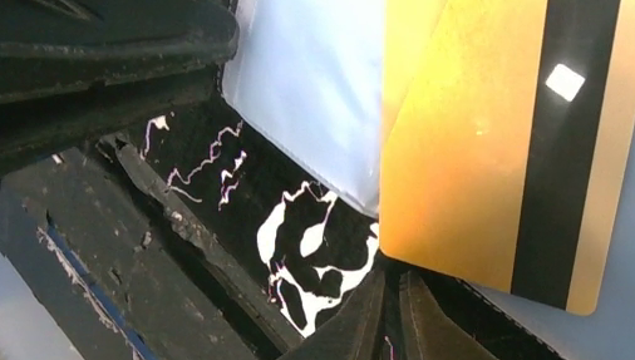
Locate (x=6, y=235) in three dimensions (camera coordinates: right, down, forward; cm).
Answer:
(-17.7, 3.3, 34.0)

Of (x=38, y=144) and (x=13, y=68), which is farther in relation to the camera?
(x=38, y=144)

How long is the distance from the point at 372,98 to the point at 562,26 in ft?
0.152

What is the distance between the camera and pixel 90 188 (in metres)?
0.269

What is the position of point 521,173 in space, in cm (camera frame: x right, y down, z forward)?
(4.3, -0.1, 10.9)

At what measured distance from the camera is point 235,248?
0.200 meters

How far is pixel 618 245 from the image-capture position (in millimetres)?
101

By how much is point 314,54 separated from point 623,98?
0.241 ft

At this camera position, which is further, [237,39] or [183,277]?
[183,277]

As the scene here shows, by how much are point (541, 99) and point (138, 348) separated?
0.234m

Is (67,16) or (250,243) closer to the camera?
(67,16)

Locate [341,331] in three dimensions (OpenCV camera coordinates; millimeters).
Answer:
(5, 28, 99)

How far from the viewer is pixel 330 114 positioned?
0.453 feet

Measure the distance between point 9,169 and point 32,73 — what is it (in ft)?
0.120

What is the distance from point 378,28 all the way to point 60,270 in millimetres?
245

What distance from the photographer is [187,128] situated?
0.657 feet

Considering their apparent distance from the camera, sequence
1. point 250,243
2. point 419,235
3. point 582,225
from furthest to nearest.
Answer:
point 250,243 > point 419,235 > point 582,225

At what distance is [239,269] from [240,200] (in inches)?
1.92

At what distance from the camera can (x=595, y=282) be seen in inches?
4.18

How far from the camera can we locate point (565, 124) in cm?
10.1

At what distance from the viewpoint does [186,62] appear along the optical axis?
13.9cm

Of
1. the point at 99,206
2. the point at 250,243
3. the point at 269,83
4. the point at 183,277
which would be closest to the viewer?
the point at 269,83

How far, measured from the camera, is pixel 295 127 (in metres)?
0.148
